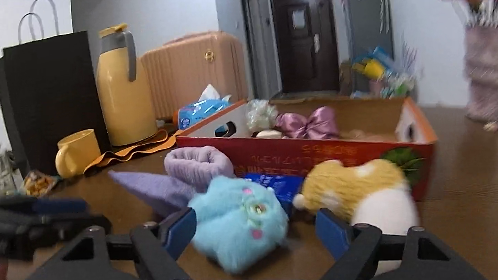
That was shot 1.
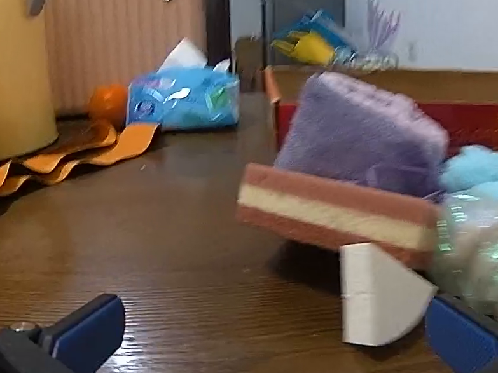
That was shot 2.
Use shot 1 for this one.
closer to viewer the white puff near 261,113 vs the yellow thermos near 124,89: the white puff
